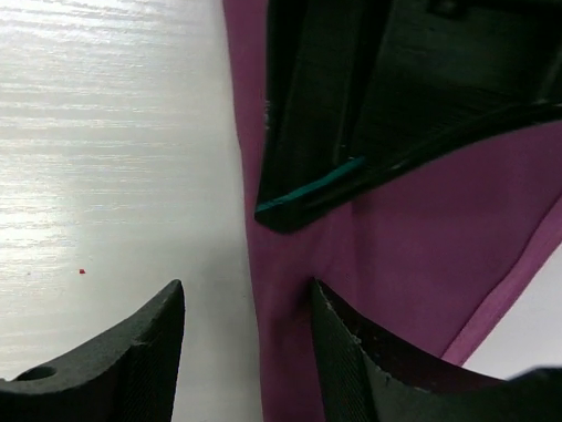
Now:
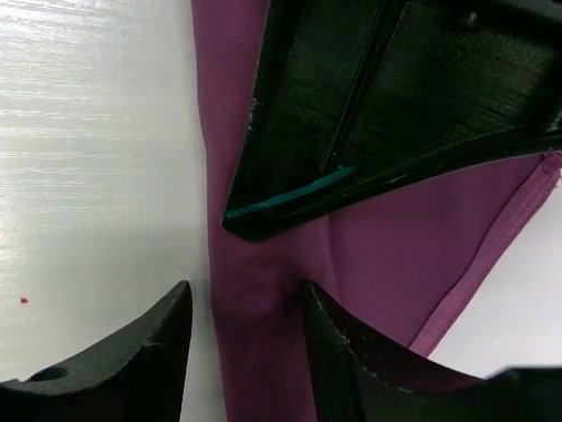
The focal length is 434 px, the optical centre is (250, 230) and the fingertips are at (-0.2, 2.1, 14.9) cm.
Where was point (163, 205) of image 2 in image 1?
[207, 193]
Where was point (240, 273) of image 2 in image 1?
[272, 264]
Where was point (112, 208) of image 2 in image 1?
[160, 192]
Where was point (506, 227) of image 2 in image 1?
[558, 222]
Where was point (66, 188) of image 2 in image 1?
[119, 173]
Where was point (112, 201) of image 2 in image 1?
[159, 185]
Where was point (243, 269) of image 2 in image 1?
[275, 260]
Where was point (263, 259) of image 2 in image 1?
[293, 250]
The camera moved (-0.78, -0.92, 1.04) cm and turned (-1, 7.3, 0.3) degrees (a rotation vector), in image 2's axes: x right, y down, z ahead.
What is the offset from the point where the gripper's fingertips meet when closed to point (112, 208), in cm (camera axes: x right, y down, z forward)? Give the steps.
In image 1: (160, 192)
Lens distortion: small
Corrected for the turn = (160, 192) rotated by (1, -7.3, -0.3) degrees = (100, 183)
Shift in y = 183 - 208 = -25 px
Pixels from centre = 183 - 230 = -47 px
Depth = (focal length * move down - pixels from centre * move ahead) / shift = (434 * (-0.92) - (-47) * 1.04) / (-25) = (-399.28 - (-48.88)) / (-25) = -350.4 / (-25) = 14.0 cm
Right of the camera = (x - centre x) * depth / focal length = (112 - 250) * 14.0 / 434 = -4.5 cm
Down from the camera = (y - centre y) * depth / focal length = (208 - 230) * 14.0 / 434 = -0.7 cm
From the fingertips = (right, down, depth) - fingertips = (-4.5, -0.7, 14.0) - (-0.2, 2.1, 14.9) = (-4.3, -2.8, -0.9) cm
Between the fingers? no
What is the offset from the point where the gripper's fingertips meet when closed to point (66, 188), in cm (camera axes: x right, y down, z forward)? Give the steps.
In image 1: (119, 173)
Lens distortion: small
Corrected for the turn = (119, 173) rotated by (1, -7.3, -0.3) degrees = (55, 163)
Shift in y = 163 - 188 = -25 px
Pixels from centre = 163 - 230 = -67 px
Depth = (focal length * move down - pixels from centre * move ahead) / shift = (434 * (-0.92) - (-67) * 1.04) / (-25) = (-399.28 - (-69.68)) / (-25) = -329.6 / (-25) = 13.2 cm
Right of the camera = (x - centre x) * depth / focal length = (66 - 250) * 13.2 / 434 = -5.6 cm
Down from the camera = (y - centre y) * depth / focal length = (188 - 230) * 13.2 / 434 = -1.3 cm
From the fingertips = (right, down, depth) - fingertips = (-5.6, -1.3, 13.2) - (-0.2, 2.1, 14.9) = (-5.4, -3.4, -1.7) cm
Between the fingers? no
